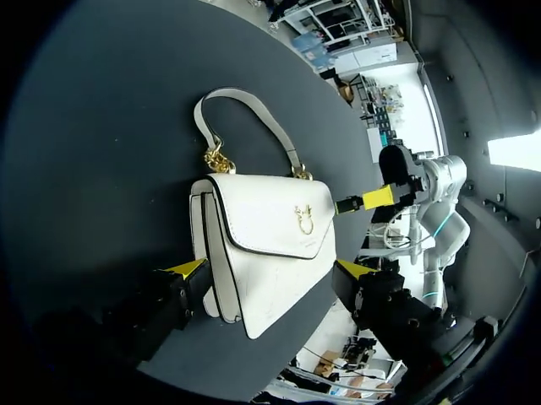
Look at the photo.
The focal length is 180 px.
**For the log: distance between the surface at 321,326 and the surface at 267,254?**
291.4 cm

**Camera-to-surface at 332,332 range?**
262.6 cm

**Where along the depth axis is the bag at 279,245, counting from the camera?**
15.0 cm

**Estimate depth: the surface at 379,74.**
355.7 cm

**Tell me how far into the scene the surface at 257,218 sits, measured from the camera.**
13.6 cm

**How far is the surface at 301,102 from me, looking through this camera?**
33.7 cm

**Any idea how far the bag at 279,245 is from the surface at 257,218?**
3.3 cm

**am i right that the surface at 290,196 is further from camera than the surface at 321,326
(yes/no)**
no

